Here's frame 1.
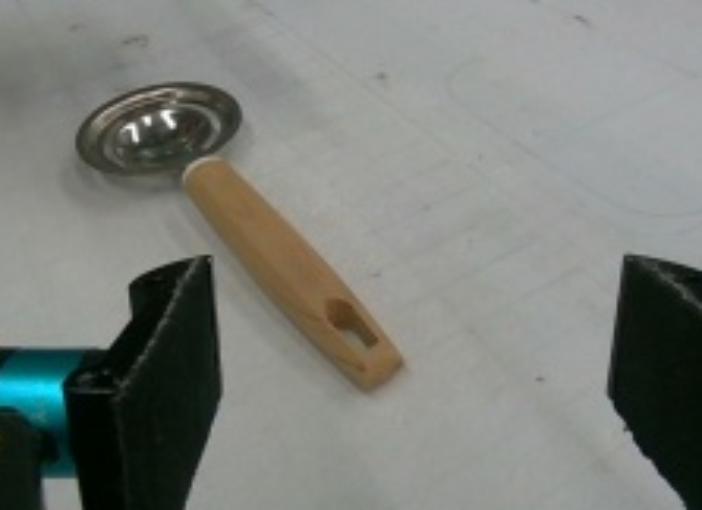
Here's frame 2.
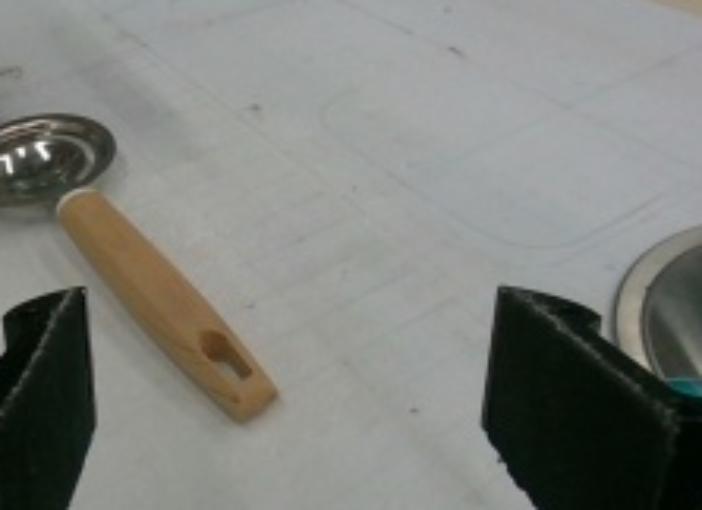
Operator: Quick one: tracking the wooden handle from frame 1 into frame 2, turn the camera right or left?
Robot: left
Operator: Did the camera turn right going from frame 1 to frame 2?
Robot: yes
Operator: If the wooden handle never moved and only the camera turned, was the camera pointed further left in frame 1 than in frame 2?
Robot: yes
